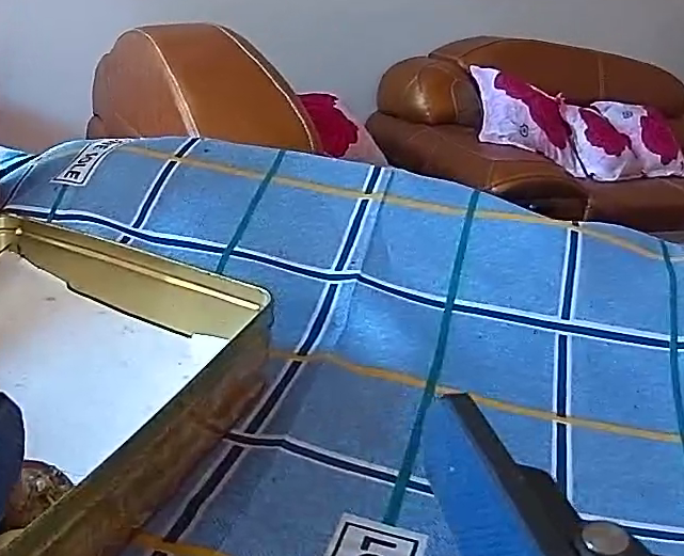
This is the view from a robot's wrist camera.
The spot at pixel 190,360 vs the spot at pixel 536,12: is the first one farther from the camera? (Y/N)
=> N
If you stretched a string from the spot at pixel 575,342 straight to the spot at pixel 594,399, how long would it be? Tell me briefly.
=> It's about 0.047 meters.
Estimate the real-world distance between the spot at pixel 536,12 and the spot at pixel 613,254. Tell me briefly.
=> Estimated: 2.954 meters.
